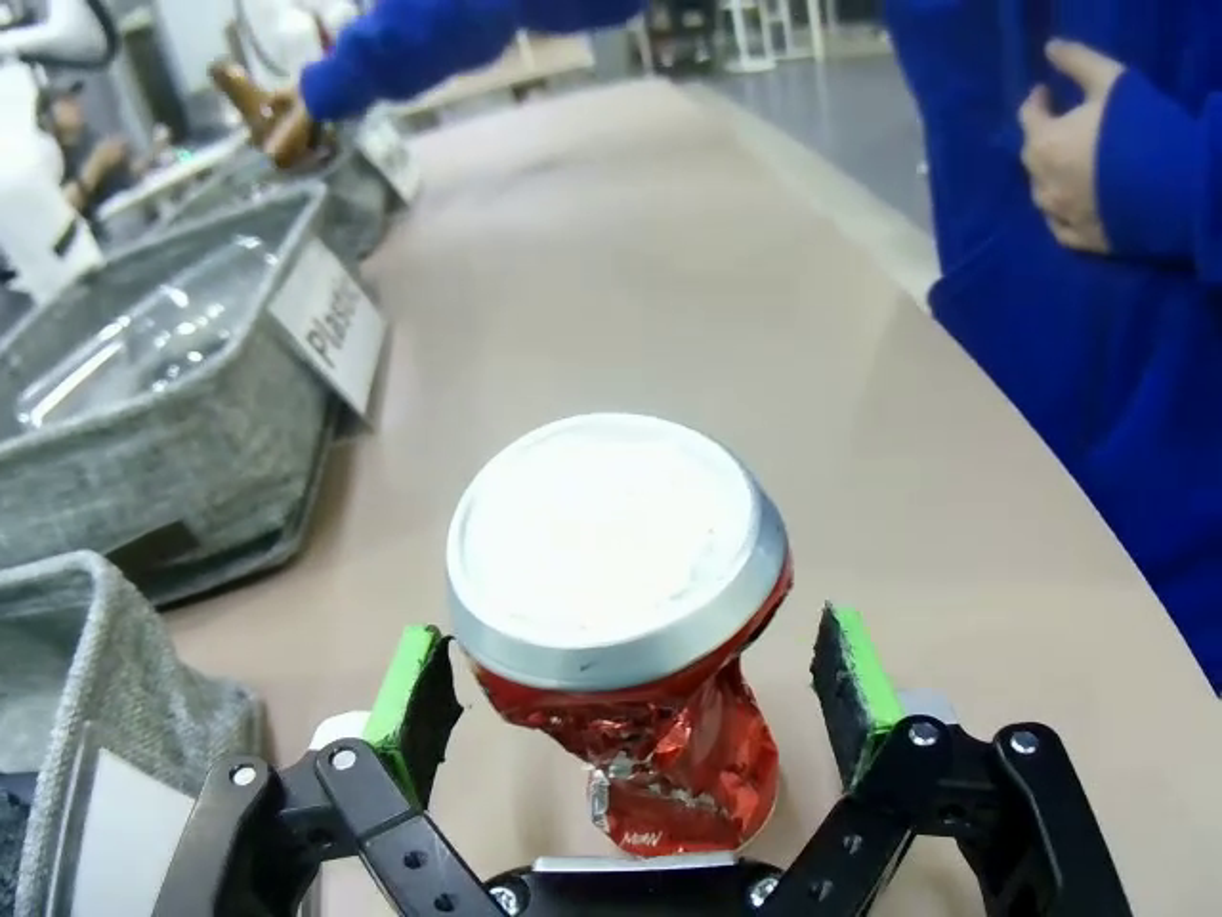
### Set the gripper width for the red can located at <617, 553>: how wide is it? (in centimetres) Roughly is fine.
4

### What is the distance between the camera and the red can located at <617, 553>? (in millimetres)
95

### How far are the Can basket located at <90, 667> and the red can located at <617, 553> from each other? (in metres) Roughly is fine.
0.16

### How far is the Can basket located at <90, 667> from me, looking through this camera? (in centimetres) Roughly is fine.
15

